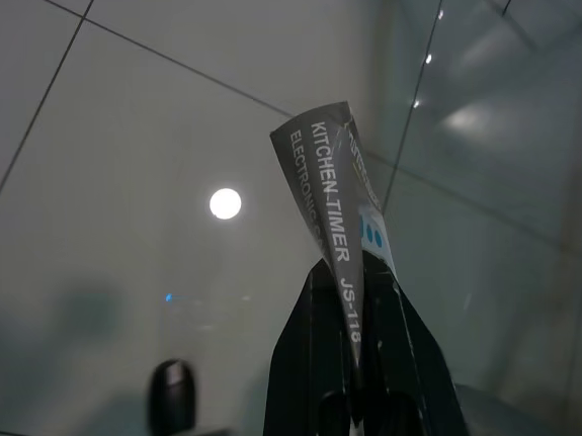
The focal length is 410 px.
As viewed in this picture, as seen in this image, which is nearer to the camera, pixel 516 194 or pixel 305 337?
pixel 305 337

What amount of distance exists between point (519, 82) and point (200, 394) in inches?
37.55

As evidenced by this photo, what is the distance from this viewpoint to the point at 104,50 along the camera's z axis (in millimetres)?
637

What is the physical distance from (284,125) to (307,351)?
0.05 metres

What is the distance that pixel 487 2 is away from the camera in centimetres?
91.3

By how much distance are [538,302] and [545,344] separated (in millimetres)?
99

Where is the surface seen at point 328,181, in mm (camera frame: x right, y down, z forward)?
(8, -8, 89)

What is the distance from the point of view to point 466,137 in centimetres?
87.3

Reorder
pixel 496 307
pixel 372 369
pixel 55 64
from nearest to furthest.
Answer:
pixel 372 369 < pixel 55 64 < pixel 496 307

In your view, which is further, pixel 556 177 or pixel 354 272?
pixel 556 177

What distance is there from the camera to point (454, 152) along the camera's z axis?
2.818 ft

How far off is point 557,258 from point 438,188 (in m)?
0.41

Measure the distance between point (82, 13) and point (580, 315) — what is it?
1256 millimetres

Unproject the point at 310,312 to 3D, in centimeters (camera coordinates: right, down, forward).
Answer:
(0.4, 1.8, 7.7)

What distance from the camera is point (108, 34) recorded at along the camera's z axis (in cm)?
64.2

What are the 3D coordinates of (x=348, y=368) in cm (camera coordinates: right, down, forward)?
(1.0, 2.6, 7.1)

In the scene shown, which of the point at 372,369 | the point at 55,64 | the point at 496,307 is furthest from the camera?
the point at 496,307

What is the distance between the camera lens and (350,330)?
0.247 ft

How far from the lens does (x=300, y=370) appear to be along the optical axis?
0.228 ft

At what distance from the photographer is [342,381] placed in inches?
2.65

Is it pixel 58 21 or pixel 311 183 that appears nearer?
pixel 311 183

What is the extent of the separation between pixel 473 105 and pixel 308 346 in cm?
94.5

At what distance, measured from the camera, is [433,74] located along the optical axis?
2.803 ft
